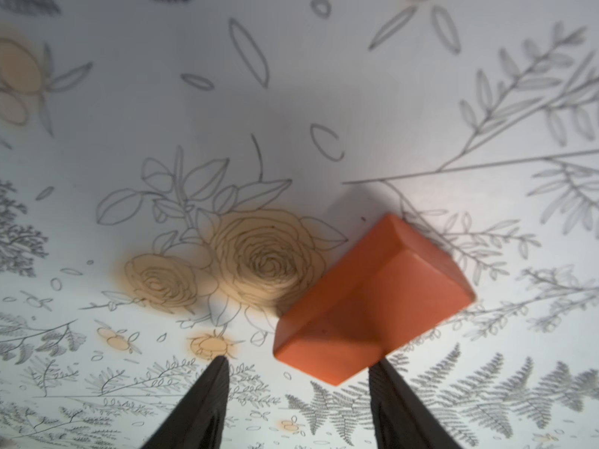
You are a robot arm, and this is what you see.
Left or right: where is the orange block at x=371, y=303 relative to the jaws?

right

